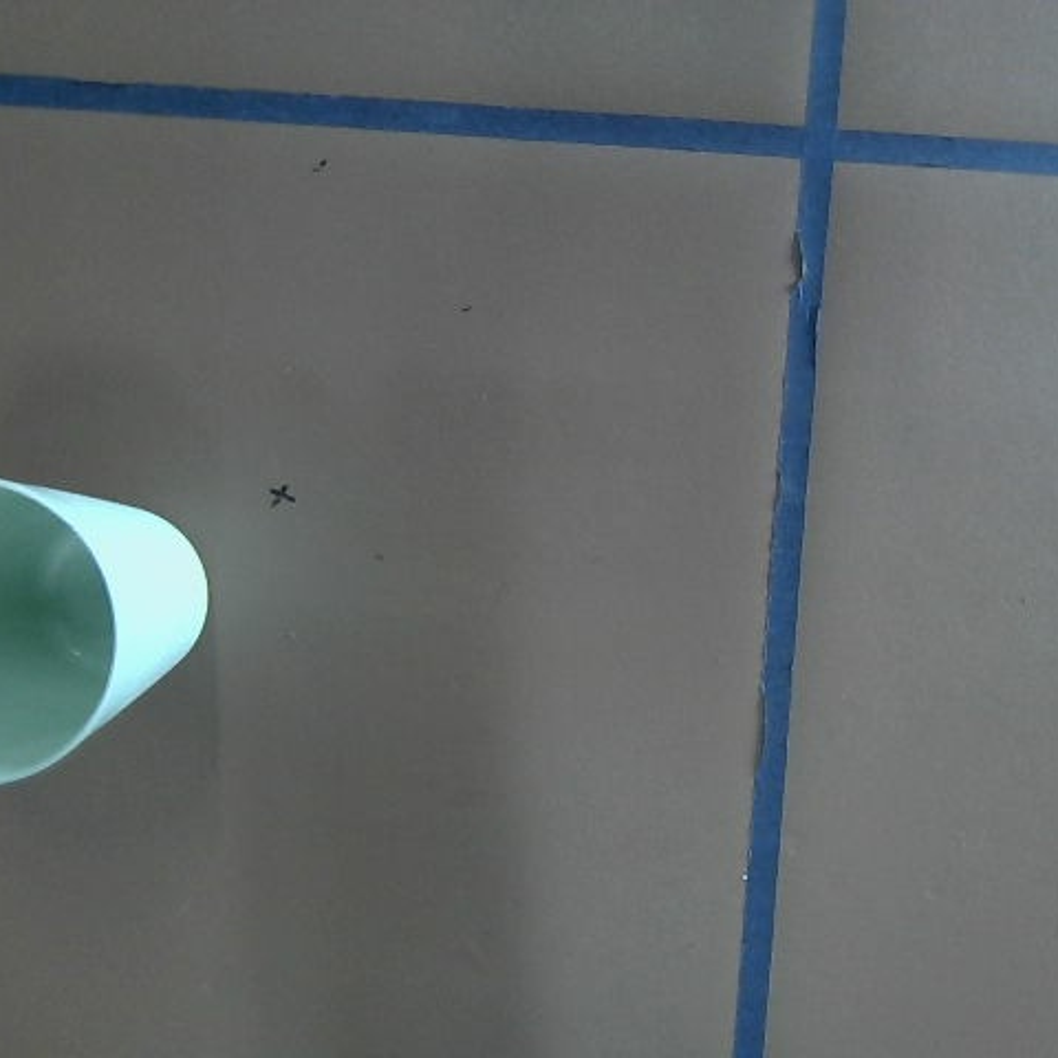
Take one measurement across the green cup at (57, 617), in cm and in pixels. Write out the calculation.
Physical span ≈ 6.7 cm
Endpoints: (57, 492), (57, 759)
Span in the image = 759 - 492 = 267 px
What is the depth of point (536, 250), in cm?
32.7
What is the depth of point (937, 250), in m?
0.328
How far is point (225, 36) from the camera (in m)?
0.323
